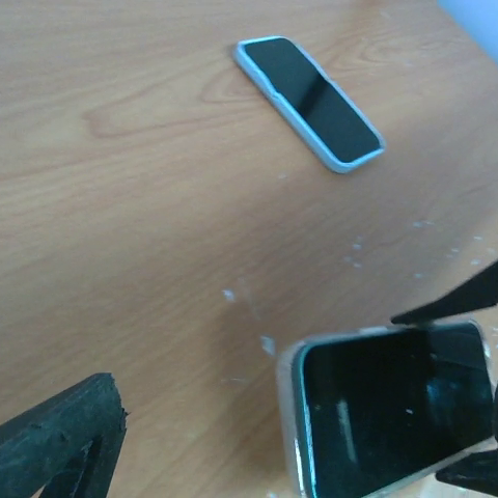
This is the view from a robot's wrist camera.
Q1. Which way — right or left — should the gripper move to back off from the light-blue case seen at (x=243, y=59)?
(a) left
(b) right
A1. b

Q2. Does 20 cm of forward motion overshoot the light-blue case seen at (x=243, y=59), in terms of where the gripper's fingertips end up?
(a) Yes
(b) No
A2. b

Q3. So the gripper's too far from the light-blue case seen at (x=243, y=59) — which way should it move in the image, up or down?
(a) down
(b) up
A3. b

